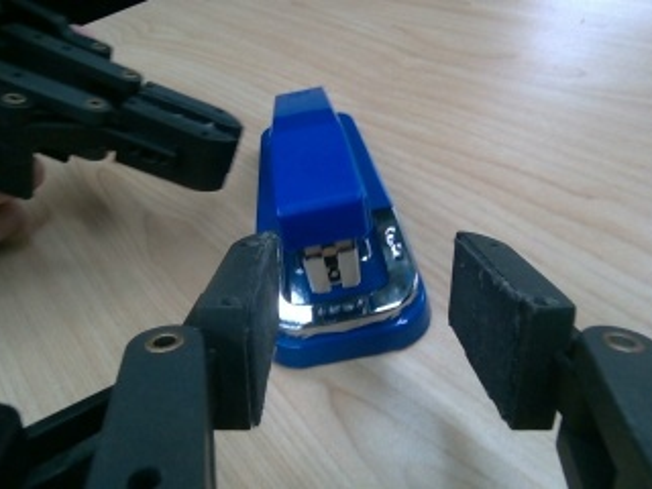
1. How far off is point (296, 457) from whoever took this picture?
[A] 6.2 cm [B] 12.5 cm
[B] 12.5 cm
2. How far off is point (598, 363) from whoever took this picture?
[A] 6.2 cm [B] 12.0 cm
[A] 6.2 cm
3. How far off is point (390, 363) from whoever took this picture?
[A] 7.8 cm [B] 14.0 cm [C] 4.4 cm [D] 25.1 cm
[B] 14.0 cm
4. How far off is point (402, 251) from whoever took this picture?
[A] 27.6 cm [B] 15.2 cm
[B] 15.2 cm
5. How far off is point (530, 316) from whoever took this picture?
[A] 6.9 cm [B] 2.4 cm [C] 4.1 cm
[A] 6.9 cm
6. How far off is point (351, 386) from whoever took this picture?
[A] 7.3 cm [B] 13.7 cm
[B] 13.7 cm
